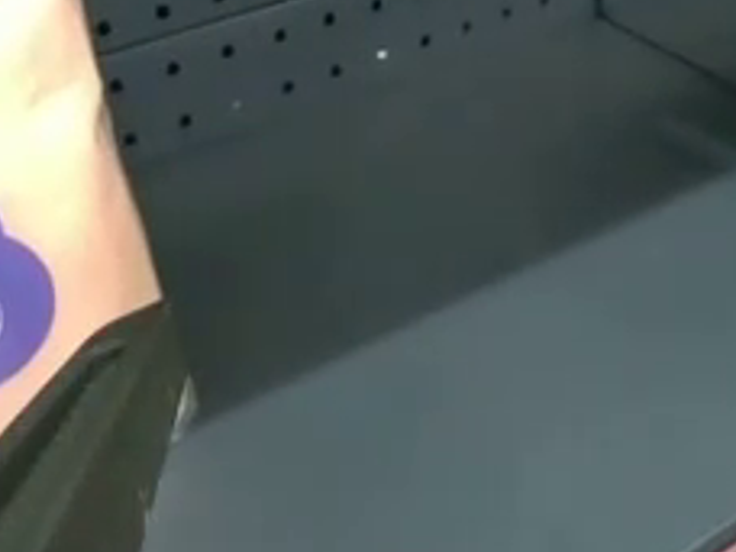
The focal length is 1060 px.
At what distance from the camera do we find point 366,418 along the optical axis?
0.359 metres

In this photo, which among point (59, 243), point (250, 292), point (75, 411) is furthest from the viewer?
point (250, 292)

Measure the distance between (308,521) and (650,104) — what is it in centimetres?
28.2

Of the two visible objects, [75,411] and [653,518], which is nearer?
[75,411]

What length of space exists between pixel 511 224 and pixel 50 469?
13.66 inches

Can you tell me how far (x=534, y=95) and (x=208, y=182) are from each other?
0.525ft

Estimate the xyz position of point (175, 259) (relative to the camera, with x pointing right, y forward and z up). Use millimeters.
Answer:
(-75, 443, 5)

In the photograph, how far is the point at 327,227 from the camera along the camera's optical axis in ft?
1.473

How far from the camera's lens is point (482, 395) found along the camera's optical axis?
361 mm

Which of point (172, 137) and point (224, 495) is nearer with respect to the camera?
point (224, 495)

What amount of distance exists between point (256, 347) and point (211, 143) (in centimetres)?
14.8

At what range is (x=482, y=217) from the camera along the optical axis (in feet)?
1.458

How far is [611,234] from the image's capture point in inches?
16.81

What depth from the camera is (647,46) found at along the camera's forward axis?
1.811ft

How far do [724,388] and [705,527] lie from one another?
0.062 metres

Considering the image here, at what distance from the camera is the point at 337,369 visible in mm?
380

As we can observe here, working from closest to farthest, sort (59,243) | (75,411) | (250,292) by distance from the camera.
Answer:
(75,411)
(59,243)
(250,292)

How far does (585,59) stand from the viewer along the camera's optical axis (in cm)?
54.8

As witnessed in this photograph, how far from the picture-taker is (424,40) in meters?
0.553

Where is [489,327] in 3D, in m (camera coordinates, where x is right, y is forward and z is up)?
(0.045, 0.389, -0.019)

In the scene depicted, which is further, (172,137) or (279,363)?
(172,137)

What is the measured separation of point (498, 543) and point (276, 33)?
28.9cm

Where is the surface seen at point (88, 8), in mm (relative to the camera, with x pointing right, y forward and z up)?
(-110, 464, 106)
